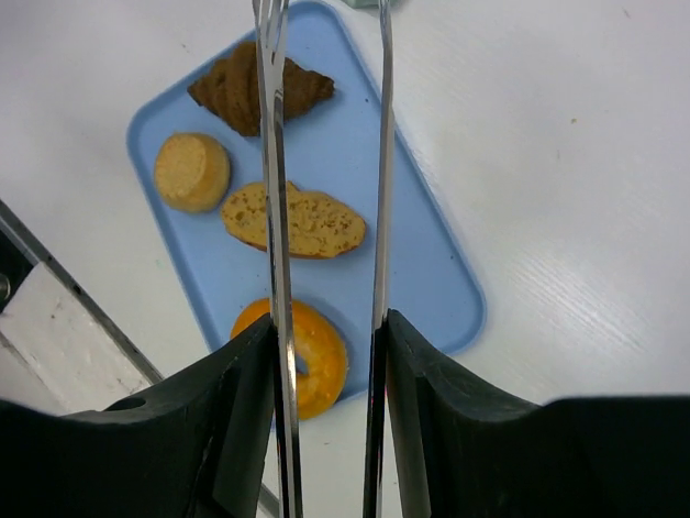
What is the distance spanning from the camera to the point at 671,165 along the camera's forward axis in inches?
11.16

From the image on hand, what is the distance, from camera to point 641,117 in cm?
28.9

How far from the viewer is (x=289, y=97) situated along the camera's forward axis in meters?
0.33

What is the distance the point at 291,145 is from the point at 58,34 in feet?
0.91

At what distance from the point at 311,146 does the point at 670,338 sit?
11.35 inches

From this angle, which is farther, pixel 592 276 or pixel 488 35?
pixel 488 35

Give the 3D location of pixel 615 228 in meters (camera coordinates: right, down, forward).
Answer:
(0.184, -0.021, 0.291)

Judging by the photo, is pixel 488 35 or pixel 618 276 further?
pixel 488 35

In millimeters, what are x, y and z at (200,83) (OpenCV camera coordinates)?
(-115, -139, 344)

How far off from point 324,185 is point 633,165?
21.8 cm

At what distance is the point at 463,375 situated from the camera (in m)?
0.09

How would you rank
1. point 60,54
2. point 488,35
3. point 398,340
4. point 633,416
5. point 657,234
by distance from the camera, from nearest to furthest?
point 633,416 < point 398,340 < point 657,234 < point 488,35 < point 60,54

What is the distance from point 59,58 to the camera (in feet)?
1.39

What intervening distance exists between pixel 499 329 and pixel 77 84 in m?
0.44

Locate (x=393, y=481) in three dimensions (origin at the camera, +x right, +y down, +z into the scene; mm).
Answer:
(38, 171, 330)

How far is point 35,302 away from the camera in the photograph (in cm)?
42.4

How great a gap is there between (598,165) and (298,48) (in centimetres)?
24.5

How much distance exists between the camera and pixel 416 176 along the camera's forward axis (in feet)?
1.07

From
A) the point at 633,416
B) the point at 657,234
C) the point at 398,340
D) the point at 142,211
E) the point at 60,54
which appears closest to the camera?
the point at 633,416

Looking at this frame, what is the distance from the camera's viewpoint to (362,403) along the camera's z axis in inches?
13.27

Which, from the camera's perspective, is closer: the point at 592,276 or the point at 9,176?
the point at 592,276

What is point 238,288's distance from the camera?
36.4 centimetres

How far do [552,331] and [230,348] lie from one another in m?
0.26
